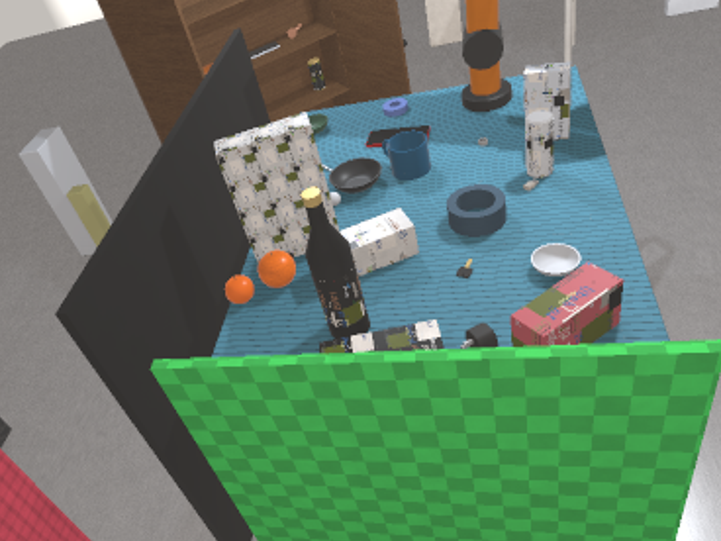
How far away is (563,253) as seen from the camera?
1.174m

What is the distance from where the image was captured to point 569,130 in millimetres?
1465

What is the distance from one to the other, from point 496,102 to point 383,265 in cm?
62.1

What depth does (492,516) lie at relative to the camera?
113.1cm

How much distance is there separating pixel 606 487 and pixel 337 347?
46.9 cm

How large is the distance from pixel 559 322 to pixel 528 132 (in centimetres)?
52.0

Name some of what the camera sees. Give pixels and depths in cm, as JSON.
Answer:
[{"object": "bowl", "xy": [555, 259], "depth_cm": 117.5}, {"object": "bottle", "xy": [334, 271], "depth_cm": 101.1}, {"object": "box", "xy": [275, 183], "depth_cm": 121.6}]

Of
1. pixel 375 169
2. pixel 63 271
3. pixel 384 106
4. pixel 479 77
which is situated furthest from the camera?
pixel 63 271

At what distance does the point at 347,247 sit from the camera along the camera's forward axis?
1.016 m

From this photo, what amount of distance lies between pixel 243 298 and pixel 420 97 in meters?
0.867

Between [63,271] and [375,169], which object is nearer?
[375,169]

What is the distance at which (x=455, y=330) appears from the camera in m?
1.095

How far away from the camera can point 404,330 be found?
1028 millimetres

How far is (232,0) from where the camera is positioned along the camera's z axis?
233.3 centimetres

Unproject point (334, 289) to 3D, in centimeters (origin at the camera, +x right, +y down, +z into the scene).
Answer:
(-4.6, 3.1, 103.5)

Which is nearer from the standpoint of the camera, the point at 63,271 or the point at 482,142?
the point at 482,142

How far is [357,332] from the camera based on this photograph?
110.9 cm

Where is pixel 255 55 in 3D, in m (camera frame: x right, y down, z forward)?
(-0.437, -0.892, 2.548)
